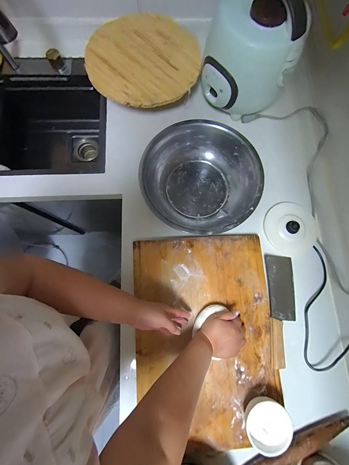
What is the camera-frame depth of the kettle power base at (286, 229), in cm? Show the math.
Opposite edges: (290, 202), (290, 257)
Physical size across the line of sight ~ 15.7 cm
Size in pixels = 257 - 202 = 55 px
Focal length ~ 190 px
Distance = focal length * physical size / size in pixels = 190 * 15.7 / 55 = 54.2 cm
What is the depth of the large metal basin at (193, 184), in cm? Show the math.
Opposite edges: (138, 177), (263, 177)
Physical size across the line of sight ~ 35.4 cm
Size in pixels = 263 - 138 = 125 px
Distance = focal length * physical size / size in pixels = 190 * 35.4 / 125 = 53.8 cm
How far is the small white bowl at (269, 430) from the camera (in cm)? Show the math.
Opposite edges: (269, 397), (269, 457)
Physical size across the line of sight ~ 13.5 cm
Size in pixels = 457 - 397 = 60 px
Distance = focal length * physical size / size in pixels = 190 * 13.5 / 60 = 42.8 cm
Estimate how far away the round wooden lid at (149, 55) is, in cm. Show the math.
Opposite edges: (84, 59), (201, 59)
Physical size across the line of sight ~ 34.7 cm
Size in pixels = 201 - 84 = 117 px
Distance = focal length * physical size / size in pixels = 190 * 34.7 / 117 = 56.4 cm
